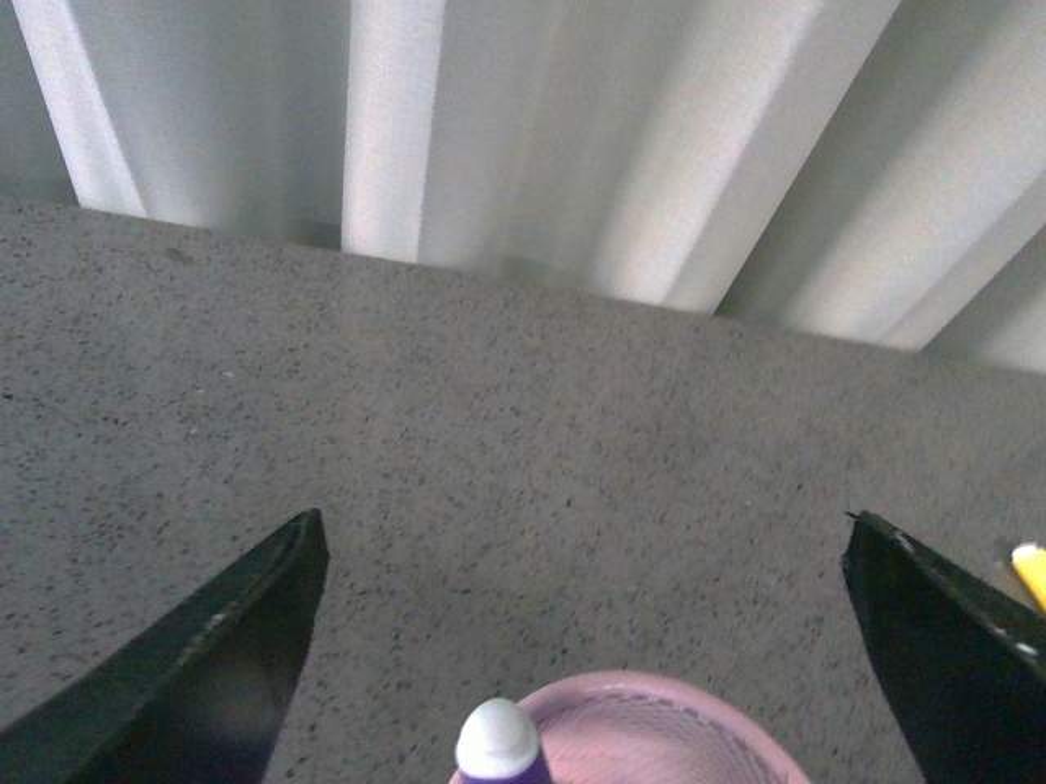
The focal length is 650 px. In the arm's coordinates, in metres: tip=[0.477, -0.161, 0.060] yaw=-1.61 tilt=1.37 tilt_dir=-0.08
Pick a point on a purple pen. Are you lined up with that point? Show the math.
Purple pen: pixel (499, 743)
Spot straight below the gripper: below the picture
Offset right in the picture ~ -0.005 m
Offset up in the picture ~ -0.019 m (measured parallel to the ground, though from here the point appears above the landing spot)
Picture right, in the arm's axes = (cos(yaw), sin(yaw)) = (cos(-1.61), sin(-1.61)) = (-0.039, -0.999)
Picture up, in the arm's axes = (-sin(yaw), cos(yaw)) = (0.999, -0.039)
Move = offset right * picture right + offset up * picture up = -0.005 * (-0.039, -0.999) + (-0.019) * (0.999, -0.039) = (-0.019, 0.006) m
New position = tip + move = (0.477, -0.161) + (-0.019, 0.006) = (0.458, -0.155) m
Length of the move = sqrt((-0.019)**2 + 0.006**2) = 0.01992 m
Lined up (within 0.02 m)? 0.01992 < 0.02, so yes
